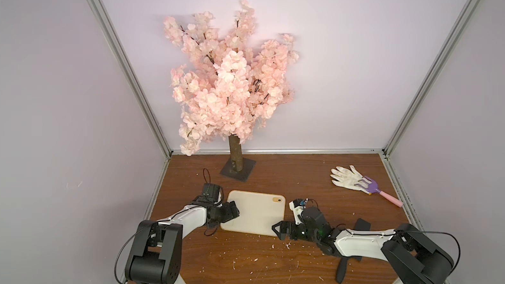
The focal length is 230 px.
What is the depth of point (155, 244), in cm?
52.4
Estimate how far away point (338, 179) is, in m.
1.114
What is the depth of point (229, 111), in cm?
68.9
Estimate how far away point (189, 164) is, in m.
1.184
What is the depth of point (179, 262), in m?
0.514
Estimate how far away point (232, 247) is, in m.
0.907
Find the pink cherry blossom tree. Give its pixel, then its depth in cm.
(225, 103), 65.8 cm
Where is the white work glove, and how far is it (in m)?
(342, 177), 1.122 m
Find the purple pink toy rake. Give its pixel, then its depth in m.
(373, 188), 1.068 m
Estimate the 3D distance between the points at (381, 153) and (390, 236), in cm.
86.5
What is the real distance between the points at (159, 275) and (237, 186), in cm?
65.9
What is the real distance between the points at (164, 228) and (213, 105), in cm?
33.5
